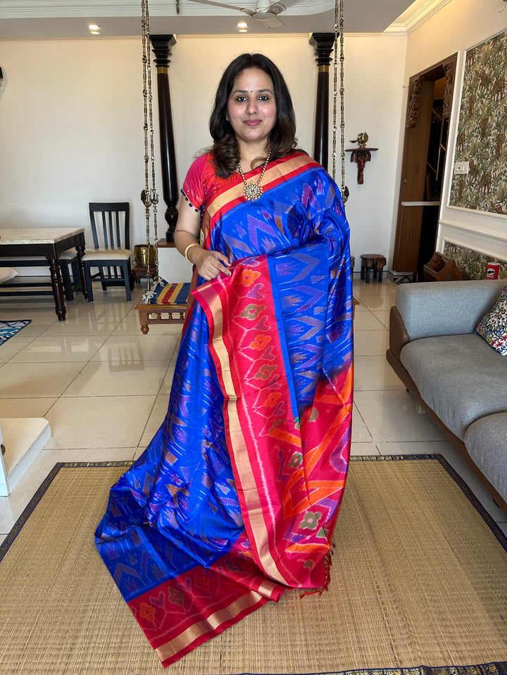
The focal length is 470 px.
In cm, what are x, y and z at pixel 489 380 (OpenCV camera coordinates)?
(96, 18, 193)

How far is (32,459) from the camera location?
2.17 m

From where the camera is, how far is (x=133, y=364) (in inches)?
129

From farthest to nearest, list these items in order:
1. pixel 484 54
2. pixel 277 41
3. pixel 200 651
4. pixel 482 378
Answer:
pixel 277 41 → pixel 484 54 → pixel 482 378 → pixel 200 651

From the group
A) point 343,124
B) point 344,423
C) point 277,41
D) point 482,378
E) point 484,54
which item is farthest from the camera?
point 277,41

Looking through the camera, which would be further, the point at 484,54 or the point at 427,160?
the point at 427,160

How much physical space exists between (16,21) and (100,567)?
4.75m

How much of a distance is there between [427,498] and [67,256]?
13.4 feet

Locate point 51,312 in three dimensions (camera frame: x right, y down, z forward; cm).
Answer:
(-194, -24, 455)

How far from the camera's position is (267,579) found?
4.77 feet

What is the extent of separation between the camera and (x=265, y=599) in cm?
141

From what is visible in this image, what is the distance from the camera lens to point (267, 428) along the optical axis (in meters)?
1.45

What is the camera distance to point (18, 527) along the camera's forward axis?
5.72ft

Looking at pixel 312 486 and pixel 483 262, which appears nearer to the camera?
pixel 312 486

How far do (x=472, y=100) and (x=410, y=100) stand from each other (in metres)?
1.49

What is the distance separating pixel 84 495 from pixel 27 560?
346 millimetres

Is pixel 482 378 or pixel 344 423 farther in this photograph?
pixel 482 378

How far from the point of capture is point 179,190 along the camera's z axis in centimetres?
504

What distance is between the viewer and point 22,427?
7.50 ft

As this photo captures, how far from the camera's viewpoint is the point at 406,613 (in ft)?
4.51

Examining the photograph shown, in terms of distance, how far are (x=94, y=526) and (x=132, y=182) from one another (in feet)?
14.3

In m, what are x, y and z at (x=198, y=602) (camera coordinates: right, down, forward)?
(-0.16, 0.78, 1.39)

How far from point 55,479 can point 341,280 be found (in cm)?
147
